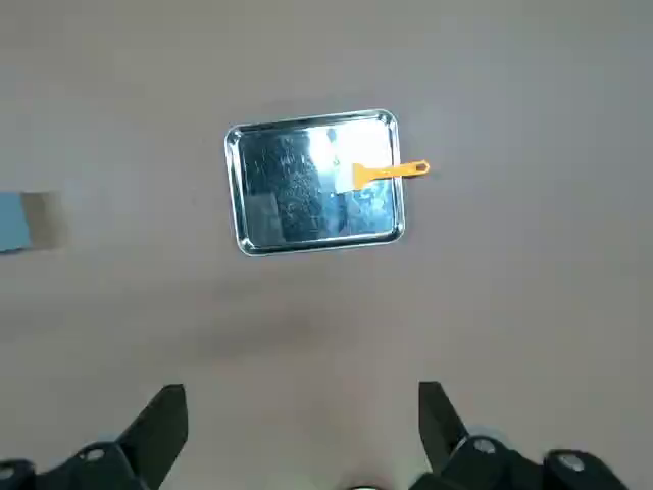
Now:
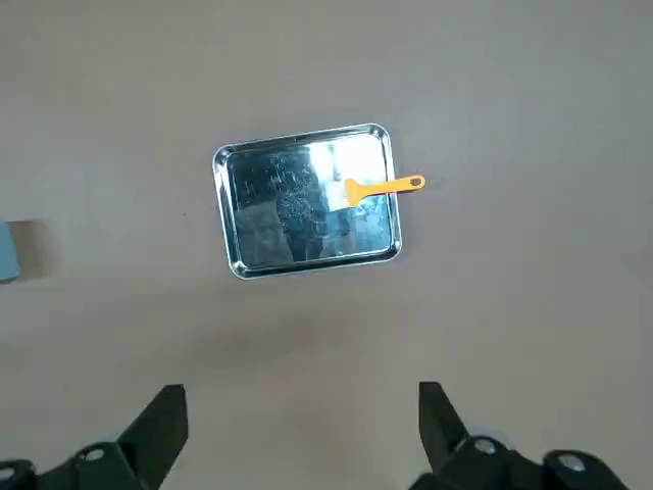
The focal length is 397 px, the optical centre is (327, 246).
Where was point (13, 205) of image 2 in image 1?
[25, 177]
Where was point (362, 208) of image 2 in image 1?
[368, 192]
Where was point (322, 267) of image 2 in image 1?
[327, 247]
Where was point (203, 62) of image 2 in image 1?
[218, 43]
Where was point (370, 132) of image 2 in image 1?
[379, 117]
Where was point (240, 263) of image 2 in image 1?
[247, 241]
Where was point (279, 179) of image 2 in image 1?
[288, 160]
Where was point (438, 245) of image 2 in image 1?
[439, 230]
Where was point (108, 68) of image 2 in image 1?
[124, 45]
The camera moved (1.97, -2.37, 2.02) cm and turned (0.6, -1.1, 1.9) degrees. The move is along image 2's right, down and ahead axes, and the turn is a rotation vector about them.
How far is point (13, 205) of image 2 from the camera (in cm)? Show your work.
Match in image 1: (25, 177)
Lens distortion: small
Corrected for the turn = (25, 177) rotated by (-0.6, 1.1, -1.9) degrees = (35, 192)
Disparity in x = 35 - 13 = 22 px
Pixels from centre = 35 - 327 = -292 px
Depth = (focal length * move right - pixels from centre * move ahead) / disparity = (397 * 1.97 - (-292) * 2.02) / 22 = (782.09 - (-589.84)) / 22 = 1371.93 / 22 = 62.4 cm
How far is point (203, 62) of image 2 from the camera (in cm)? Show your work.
Match in image 1: (218, 43)
Lens distortion: small
Corrected for the turn = (218, 43) rotated by (-0.6, 1.1, -1.9) degrees = (220, 53)
Disparity in x = 220 - 203 = 17 px
Pixels from centre = 220 - 327 = -107 px
Depth = (focal length * move right - pixels from centre * move ahead) / disparity = (397 * 1.97 - (-107) * 2.02) / 17 = (782.09 - (-216.14)) / 17 = 998.23 / 17 = 58.7 cm
